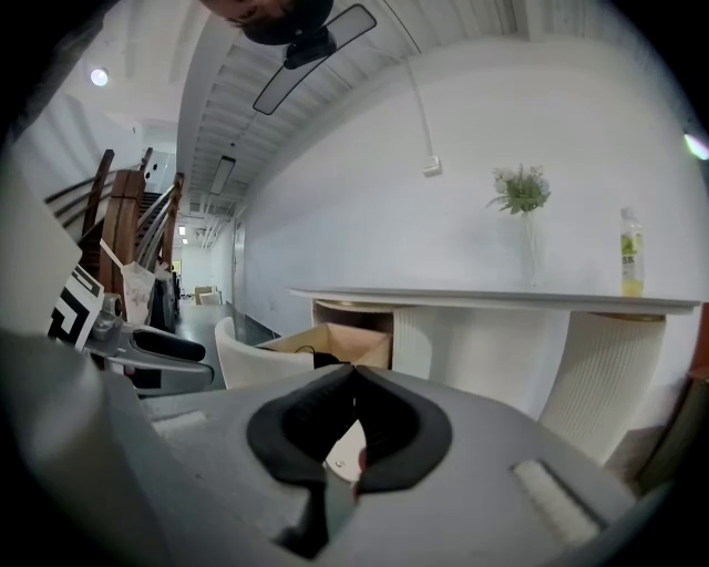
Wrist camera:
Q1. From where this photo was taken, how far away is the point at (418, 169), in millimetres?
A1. 762 millimetres

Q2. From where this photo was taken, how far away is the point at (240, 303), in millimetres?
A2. 2875 millimetres

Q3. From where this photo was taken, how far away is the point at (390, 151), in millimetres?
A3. 853 millimetres

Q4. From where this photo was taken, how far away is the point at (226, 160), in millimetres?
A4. 1543 millimetres

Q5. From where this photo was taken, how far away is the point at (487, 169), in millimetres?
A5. 553 millimetres

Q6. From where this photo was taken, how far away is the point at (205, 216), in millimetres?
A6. 3388 millimetres

